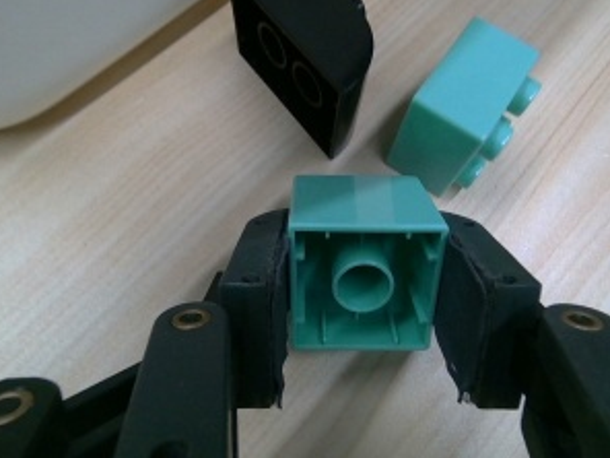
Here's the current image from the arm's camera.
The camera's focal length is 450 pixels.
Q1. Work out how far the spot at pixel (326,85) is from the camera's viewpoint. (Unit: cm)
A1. That's 10.5 centimetres.

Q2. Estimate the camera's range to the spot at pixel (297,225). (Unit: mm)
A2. Estimated at 81 millimetres.

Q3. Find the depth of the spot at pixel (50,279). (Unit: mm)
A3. Somewhere near 117 millimetres.

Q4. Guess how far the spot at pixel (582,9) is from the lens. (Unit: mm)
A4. 152 millimetres.

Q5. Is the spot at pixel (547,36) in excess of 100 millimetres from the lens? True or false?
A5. True.

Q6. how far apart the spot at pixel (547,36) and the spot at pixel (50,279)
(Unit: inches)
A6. It's about 6.7 inches.

